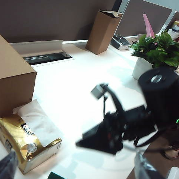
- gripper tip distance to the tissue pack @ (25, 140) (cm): 33.5
